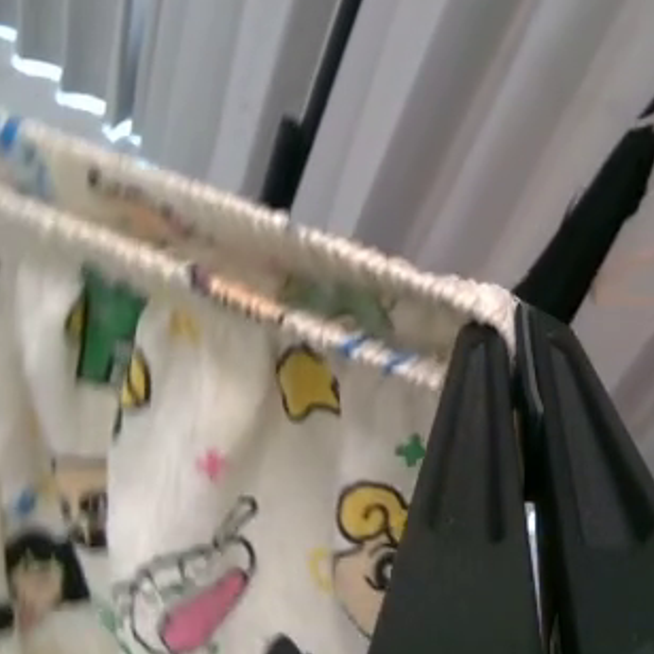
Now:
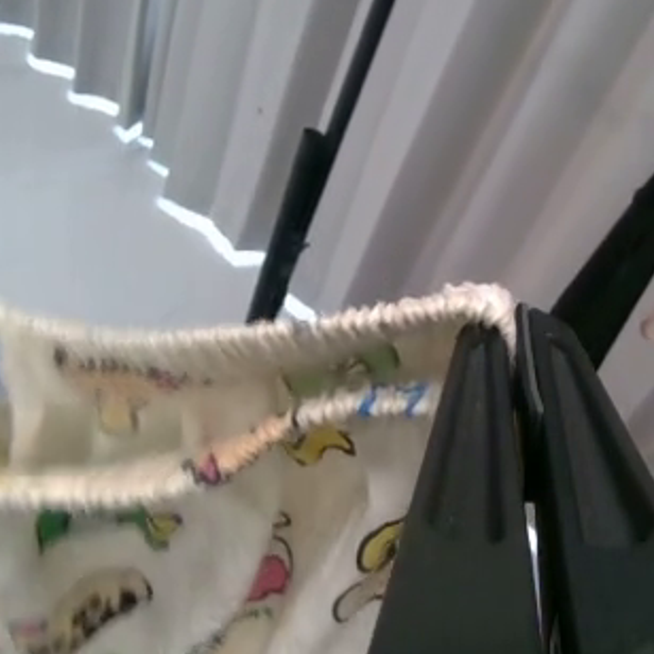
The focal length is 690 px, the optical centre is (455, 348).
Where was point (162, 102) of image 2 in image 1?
[149, 101]
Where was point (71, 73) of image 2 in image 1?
[57, 73]
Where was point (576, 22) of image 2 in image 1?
[545, 14]
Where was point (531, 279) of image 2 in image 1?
[509, 264]
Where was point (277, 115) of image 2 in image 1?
[261, 112]
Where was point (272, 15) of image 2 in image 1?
[253, 13]
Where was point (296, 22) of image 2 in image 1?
[276, 19]
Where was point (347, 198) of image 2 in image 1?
[330, 190]
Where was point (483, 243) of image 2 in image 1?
[462, 230]
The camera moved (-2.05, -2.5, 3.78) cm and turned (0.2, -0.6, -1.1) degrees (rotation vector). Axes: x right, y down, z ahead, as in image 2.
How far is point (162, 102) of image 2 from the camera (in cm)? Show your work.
Same point in image 1: (149, 101)
Lens distortion: small
Corrected for the turn = (149, 101) rotated by (-0.2, 0.6, 1.1) degrees = (163, 99)
Parallax in y = 99 - 102 = -3 px, too small to triangulate
Estimated depth ≈ 158.6 cm
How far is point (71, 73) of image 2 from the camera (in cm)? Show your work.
Same point in image 1: (57, 73)
Lens distortion: small
Corrected for the turn = (57, 73) rotated by (-0.2, 0.6, 1.1) degrees = (72, 70)
Parallax in y = 70 - 73 = -3 px, too small to triangulate
Estimated depth ≈ 186.9 cm
